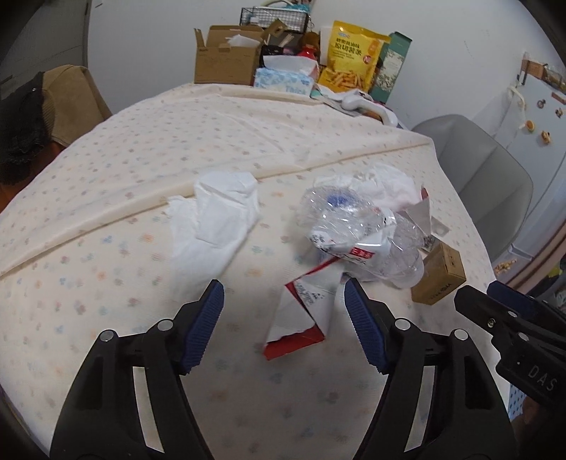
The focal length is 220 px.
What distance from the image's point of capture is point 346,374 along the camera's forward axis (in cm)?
11.1

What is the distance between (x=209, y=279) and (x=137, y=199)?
98 mm

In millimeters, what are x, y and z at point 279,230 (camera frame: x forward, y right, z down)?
(180, -2, 3)

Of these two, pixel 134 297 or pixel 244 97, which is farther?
pixel 244 97

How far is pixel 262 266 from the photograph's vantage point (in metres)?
0.154

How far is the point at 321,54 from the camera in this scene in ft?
2.215

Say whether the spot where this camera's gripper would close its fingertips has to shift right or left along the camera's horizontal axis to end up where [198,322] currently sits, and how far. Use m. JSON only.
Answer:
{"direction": "left", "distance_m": 0.033}

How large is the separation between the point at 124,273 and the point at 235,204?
10.1 centimetres

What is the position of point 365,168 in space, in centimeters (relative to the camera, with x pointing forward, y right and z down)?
(28.5, 11.7, -8.2)

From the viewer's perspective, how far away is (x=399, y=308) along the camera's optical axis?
5.89 inches

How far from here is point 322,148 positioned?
0.277m

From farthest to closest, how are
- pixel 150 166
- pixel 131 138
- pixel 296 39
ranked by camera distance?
pixel 296 39 → pixel 131 138 → pixel 150 166

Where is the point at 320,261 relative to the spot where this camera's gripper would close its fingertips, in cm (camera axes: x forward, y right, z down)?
(3.0, 2.8, -0.9)

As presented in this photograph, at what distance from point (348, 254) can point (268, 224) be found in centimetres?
8.3

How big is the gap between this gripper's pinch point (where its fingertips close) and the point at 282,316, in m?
0.021

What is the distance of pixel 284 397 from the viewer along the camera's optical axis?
0.319 ft

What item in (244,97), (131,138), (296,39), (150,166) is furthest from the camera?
(296,39)

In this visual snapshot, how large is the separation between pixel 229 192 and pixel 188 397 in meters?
0.147

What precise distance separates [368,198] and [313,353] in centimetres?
13.6

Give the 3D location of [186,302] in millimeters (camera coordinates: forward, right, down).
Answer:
(124, -62, 49)

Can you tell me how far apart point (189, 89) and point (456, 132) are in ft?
2.592

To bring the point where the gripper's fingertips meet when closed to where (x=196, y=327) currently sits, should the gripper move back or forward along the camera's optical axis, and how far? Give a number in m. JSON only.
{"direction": "back", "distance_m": 0.058}

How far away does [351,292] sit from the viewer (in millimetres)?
103

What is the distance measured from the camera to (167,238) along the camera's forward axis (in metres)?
0.152

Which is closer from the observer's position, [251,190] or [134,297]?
[134,297]

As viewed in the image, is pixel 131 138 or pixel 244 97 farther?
pixel 244 97

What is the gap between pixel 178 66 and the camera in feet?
2.571
